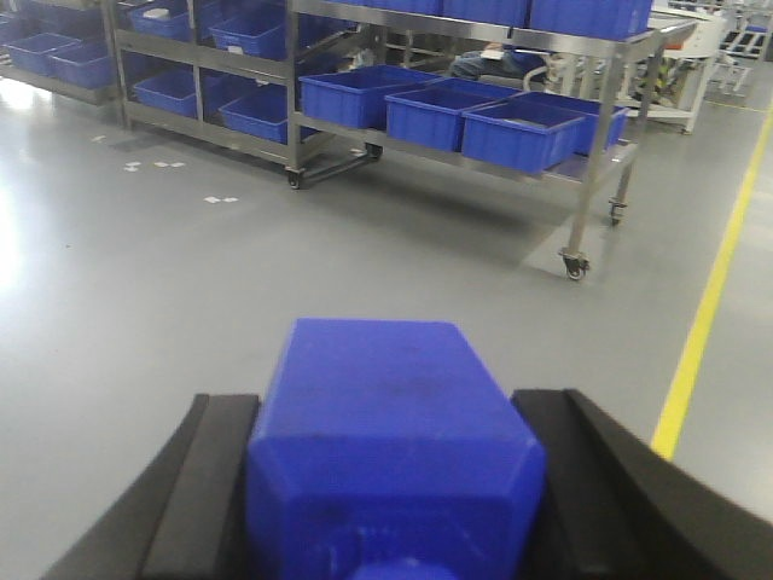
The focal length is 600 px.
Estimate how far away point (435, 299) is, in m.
2.076
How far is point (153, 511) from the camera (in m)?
0.078
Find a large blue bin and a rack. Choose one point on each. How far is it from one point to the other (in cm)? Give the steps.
Large blue bin: at (395, 468), depth ≈ 8.2 cm
Rack: at (583, 175), depth ≈ 221.7 cm
Difference in the image plane ≈ 81.9 cm
Depth difference = 221.7 − 8.2 = 213.5 cm
Distance = √(difference in the image plane² + depth difference²) = √(81.9² + 213.5²) = 228.7 cm
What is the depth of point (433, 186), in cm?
304.2
